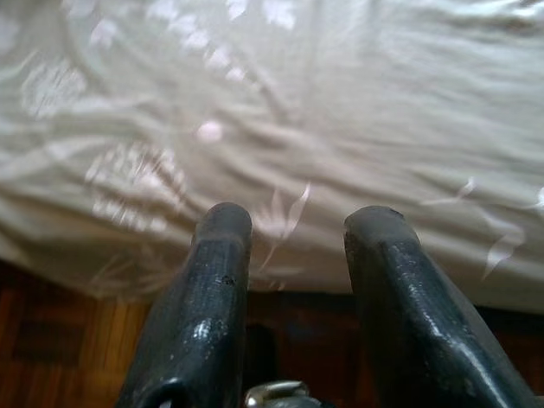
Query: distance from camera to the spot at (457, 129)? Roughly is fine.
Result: Roughly 32cm from the viewpoint.
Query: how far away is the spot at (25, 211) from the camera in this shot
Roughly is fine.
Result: It's 31cm away.
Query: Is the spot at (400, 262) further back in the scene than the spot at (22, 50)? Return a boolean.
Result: false
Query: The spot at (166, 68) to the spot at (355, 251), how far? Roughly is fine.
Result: Approximately 30cm.
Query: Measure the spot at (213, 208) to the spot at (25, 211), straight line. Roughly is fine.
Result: Just about 29cm.
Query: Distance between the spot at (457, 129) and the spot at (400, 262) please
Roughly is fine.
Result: It's about 30cm.
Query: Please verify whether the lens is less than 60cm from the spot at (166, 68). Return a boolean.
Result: true
